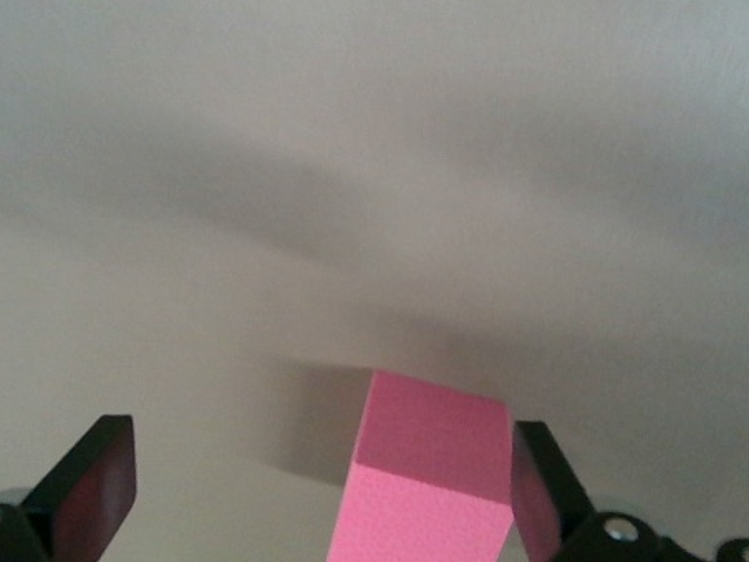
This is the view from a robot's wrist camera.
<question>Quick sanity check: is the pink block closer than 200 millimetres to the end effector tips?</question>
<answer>Yes.</answer>
